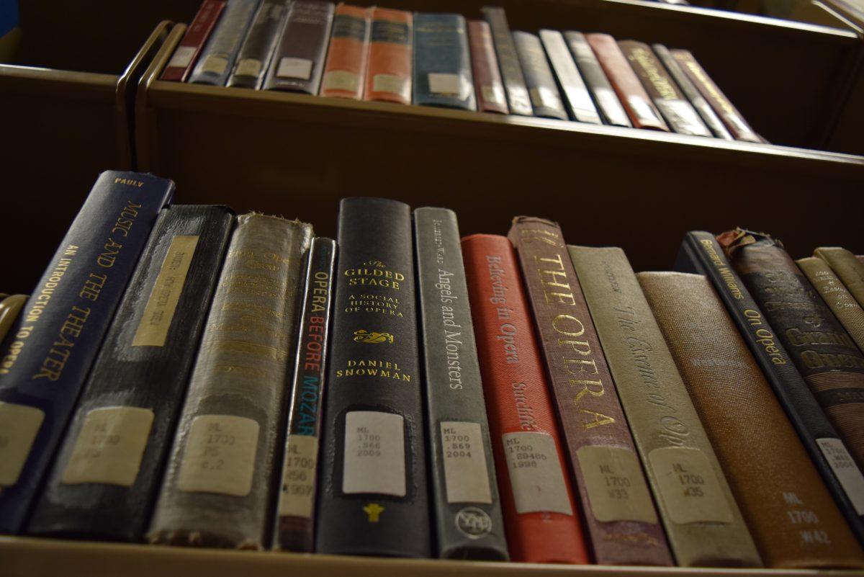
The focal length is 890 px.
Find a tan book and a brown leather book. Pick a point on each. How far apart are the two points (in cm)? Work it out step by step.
Tan book: pixel (662, 420), depth ≈ 59.3 cm
Brown leather book: pixel (587, 406), depth ≈ 59.4 cm
Gap across the image ≈ 5.0 cm
Depth gap = 59.4 − 59.3 = 0.1 cm
Straight-line distance = √(gap across the image² + depth gap²) = √(5.0² + 0.1²) = 5.0 cm
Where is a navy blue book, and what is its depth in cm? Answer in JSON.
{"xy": [135, 384], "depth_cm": 54.3}
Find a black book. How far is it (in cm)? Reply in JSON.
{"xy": [375, 392], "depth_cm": 56.7}
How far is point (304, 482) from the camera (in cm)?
51.7
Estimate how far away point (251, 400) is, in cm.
54.6
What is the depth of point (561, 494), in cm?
54.2
